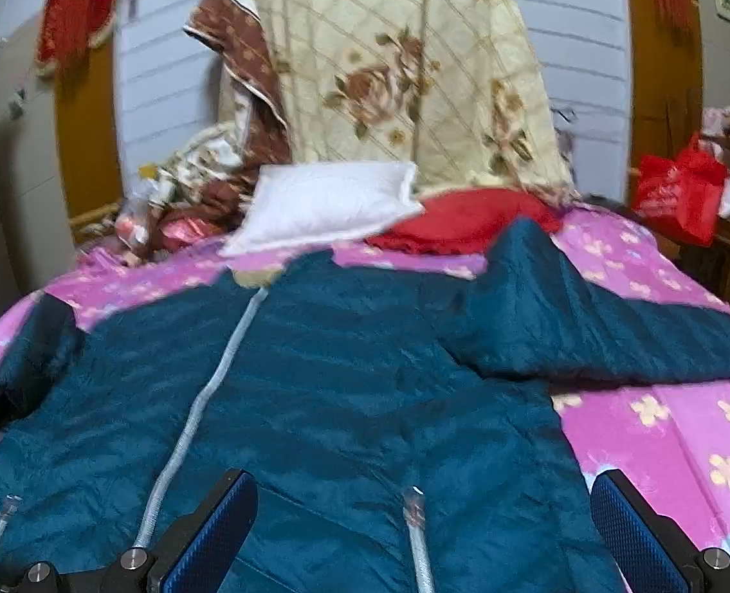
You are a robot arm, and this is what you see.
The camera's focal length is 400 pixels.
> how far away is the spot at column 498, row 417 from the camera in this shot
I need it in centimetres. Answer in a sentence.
From the lens, the spot at column 498, row 417 is about 24.7 centimetres away.
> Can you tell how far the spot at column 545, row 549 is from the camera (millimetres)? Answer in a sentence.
The spot at column 545, row 549 sits 156 millimetres from the camera.
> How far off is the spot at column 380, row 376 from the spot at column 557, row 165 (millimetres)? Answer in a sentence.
The segment joining the spot at column 557, row 165 and the spot at column 380, row 376 has a length of 790 millimetres.
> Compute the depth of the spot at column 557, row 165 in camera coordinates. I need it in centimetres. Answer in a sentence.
From where the picture was taken, the spot at column 557, row 165 is about 84.7 centimetres away.
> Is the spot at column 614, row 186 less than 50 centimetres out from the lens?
no
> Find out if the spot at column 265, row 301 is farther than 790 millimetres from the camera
no
